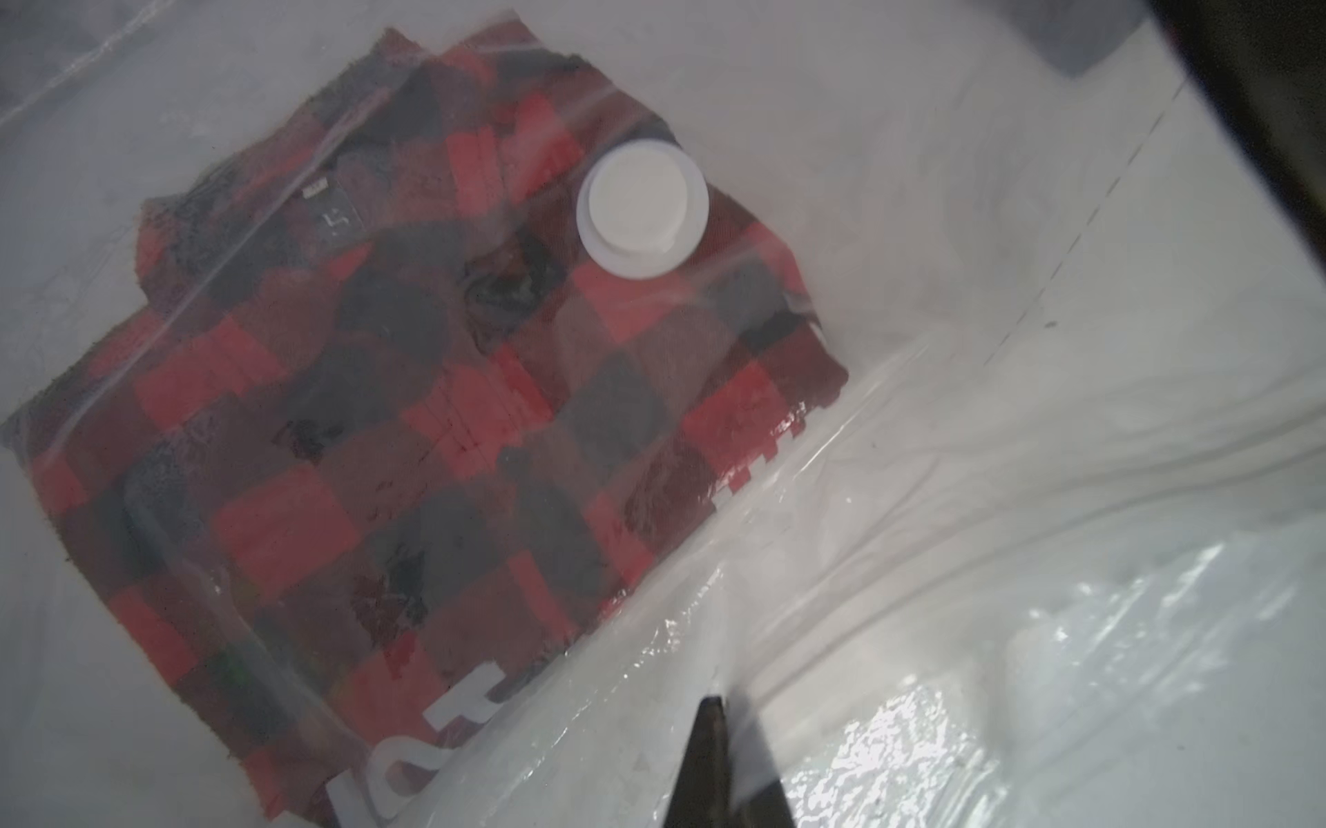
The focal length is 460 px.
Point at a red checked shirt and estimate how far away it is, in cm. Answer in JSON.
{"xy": [402, 402], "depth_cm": 17.5}
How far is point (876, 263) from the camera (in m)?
0.20
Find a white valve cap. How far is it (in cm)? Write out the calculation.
Location: (643, 208)
Edges: (585, 248), (700, 171)
Size in pixels = sqrt((700 - 585)**2 + (248 - 171)**2) = 138 px
Real size ~ 5.0 cm
Depth = focal length * real size / size in pixels = 460 * 5.0 / 138 = 16.7 cm
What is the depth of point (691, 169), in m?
0.17
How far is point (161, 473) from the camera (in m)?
0.18
